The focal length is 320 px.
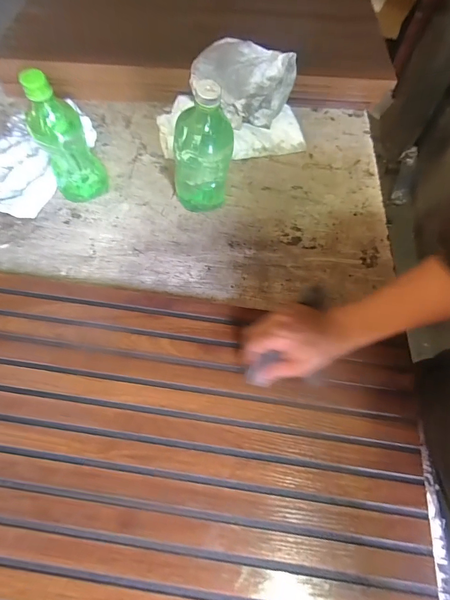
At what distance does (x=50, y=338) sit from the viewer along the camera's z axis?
0.426 m

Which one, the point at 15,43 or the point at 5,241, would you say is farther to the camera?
the point at 15,43

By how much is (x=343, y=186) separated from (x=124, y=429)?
53.6 cm

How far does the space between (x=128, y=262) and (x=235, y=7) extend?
0.651 meters

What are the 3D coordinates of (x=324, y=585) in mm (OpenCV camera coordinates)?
(99, 283, 319)

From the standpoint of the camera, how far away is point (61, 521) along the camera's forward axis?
0.337m

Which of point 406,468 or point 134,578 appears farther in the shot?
point 406,468

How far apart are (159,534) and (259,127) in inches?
26.35

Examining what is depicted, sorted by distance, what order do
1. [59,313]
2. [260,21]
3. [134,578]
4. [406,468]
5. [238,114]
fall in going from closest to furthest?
[134,578], [406,468], [59,313], [238,114], [260,21]

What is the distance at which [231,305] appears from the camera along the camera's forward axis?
0.461 m

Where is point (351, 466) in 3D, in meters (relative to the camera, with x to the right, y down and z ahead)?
(0.144, 0.189, 0.367)

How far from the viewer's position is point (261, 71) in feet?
1.983

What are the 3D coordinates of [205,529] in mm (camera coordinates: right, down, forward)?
(-20, 239, 336)

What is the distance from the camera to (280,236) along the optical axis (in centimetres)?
53.1

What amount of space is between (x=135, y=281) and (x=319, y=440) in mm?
329

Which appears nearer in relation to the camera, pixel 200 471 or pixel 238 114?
pixel 200 471

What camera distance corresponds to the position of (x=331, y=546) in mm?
334

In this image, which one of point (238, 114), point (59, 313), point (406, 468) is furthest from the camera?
point (238, 114)

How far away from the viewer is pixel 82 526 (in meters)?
0.337

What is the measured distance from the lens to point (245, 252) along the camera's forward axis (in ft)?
1.687

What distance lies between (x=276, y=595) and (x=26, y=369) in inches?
14.72

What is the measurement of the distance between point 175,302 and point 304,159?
38.6 cm

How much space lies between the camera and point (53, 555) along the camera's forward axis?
0.325 metres
